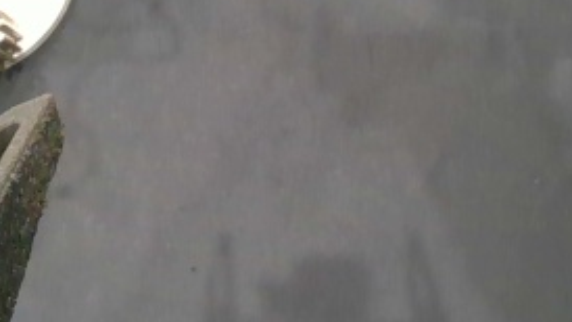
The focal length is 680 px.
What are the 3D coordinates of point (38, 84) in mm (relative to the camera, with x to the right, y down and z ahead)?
(-149, -46, 401)

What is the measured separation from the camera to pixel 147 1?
40.3cm

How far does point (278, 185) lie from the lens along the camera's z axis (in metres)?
0.387

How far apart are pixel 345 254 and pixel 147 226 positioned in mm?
114

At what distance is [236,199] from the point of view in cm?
38.8

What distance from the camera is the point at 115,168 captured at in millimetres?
393

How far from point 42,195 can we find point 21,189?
0.041ft

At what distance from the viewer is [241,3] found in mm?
400

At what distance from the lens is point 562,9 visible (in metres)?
0.389

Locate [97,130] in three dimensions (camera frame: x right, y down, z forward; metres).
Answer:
(-0.112, -0.018, 0.397)

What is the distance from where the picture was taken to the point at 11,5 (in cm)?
39.9

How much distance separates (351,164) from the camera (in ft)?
1.267

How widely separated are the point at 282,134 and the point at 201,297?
10.3 centimetres

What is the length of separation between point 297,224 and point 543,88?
0.517 ft

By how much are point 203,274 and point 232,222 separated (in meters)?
0.034

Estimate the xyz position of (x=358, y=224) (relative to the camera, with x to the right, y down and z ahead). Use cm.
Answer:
(4.0, 3.6, 38.2)

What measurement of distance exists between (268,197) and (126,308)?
0.103m

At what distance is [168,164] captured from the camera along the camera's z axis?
0.392 metres
